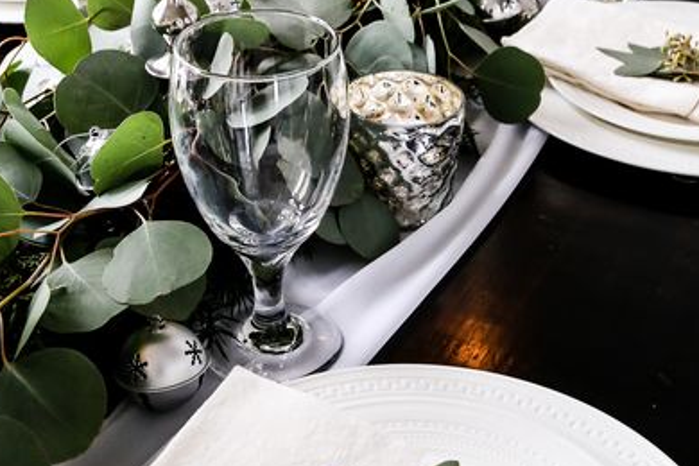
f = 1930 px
How far into the scene is the wine glass at <264, 160>, counting from the camera (cm)? Tell me briefly.
Approximately 90.3 centimeters.

How far into the scene is the spot at pixel <318, 348>, counting from the camera (cm)? Tell me briefly.
Approximately 97.2 centimeters.

How far into the scene is the mercury glass votive holder at <407, 140>, counting from the camera (cm)? Tell me briefly.
Approximately 104.1 centimeters.

How far into the scene is the spot at pixel <65, 34>, counting from the camera (cm)? Tell me briefly.
Approximately 109.3 centimeters.

